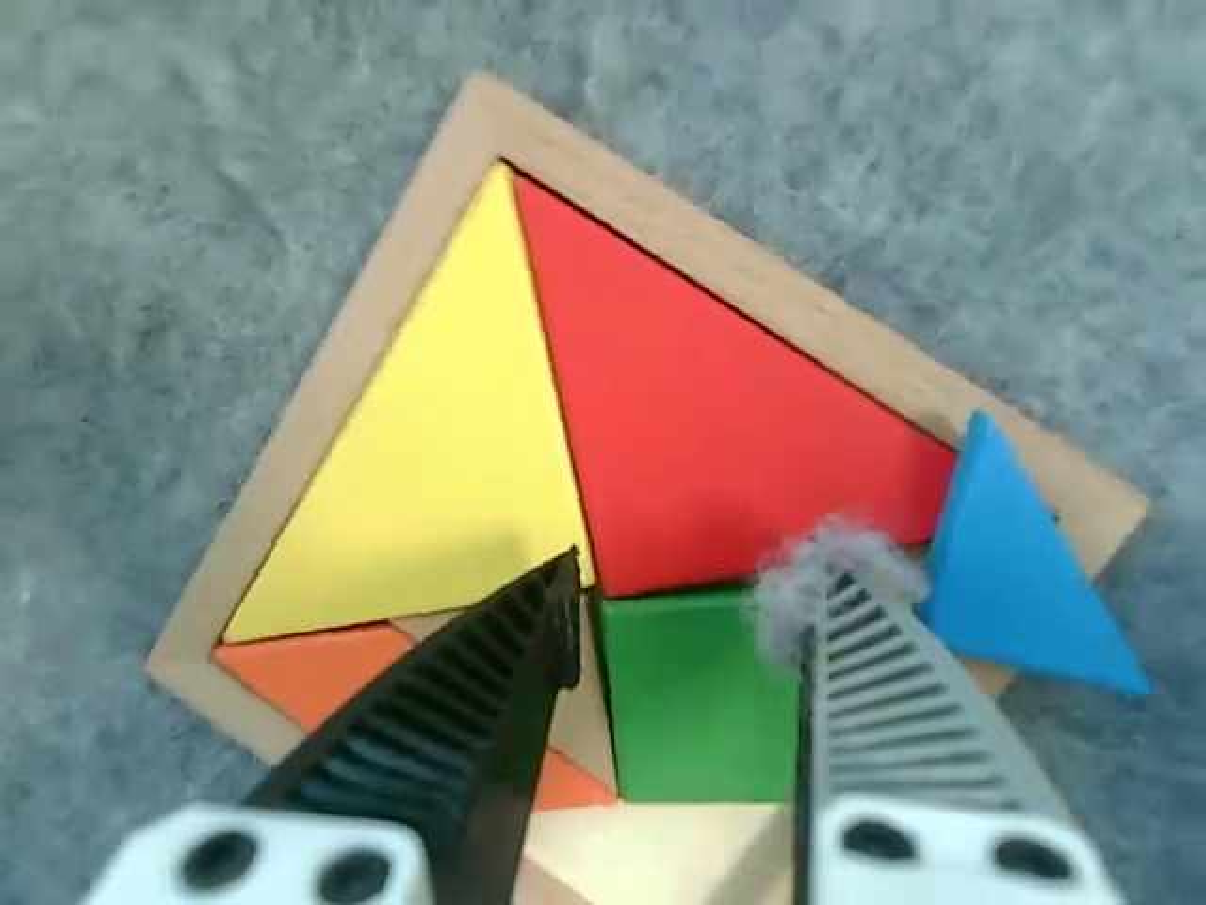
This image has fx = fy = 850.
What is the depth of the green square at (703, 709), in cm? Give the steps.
Real span: about 3.6 cm
Edge pixels: (690, 591), (714, 801)
Span in the image = sqrt((714 - 690)^2 + (801 - 591)^2) = 211 px
Depth = focal length * real span / span in the image = 850 * 3.6 / 211 = 14.5 cm
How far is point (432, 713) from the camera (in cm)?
9.7
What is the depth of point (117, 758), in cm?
17.0
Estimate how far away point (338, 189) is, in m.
0.148
